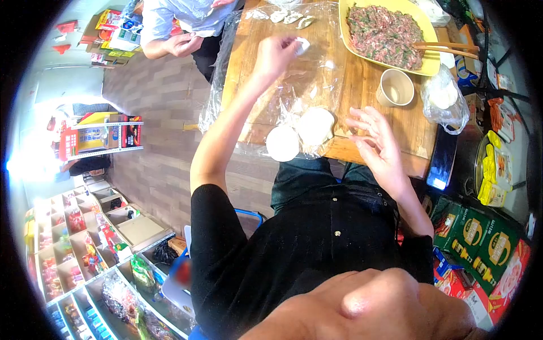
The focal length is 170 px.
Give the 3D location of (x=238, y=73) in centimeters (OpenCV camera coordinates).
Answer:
(-10.4, -27.8, 42.2)

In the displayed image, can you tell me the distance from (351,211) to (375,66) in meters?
0.34

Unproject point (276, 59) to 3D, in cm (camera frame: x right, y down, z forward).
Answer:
(0.1, -20.9, 27.3)

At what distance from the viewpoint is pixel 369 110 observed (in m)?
0.22

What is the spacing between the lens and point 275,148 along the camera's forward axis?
1.347ft

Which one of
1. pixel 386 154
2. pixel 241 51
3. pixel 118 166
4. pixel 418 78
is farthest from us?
pixel 118 166

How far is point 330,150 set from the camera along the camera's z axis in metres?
0.38

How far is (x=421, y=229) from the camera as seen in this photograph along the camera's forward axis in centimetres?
25.7

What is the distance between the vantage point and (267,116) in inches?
16.30

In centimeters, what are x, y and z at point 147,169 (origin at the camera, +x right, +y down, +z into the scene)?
(-147.2, -5.0, 160.0)

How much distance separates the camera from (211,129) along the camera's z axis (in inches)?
12.50

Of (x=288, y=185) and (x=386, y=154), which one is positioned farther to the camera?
(x=288, y=185)

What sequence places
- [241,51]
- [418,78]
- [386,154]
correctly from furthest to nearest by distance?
[241,51], [418,78], [386,154]

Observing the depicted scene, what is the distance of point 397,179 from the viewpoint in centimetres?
22.4

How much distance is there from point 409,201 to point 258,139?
369mm

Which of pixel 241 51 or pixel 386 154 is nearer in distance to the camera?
pixel 386 154

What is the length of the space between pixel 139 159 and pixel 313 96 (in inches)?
85.05

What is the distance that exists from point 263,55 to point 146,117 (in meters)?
1.98

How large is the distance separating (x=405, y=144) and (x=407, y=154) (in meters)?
0.03

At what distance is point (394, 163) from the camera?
21.7 cm

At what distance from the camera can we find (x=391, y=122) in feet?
1.05

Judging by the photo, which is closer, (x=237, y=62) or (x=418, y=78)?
(x=418, y=78)

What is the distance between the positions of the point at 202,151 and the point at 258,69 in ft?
0.62
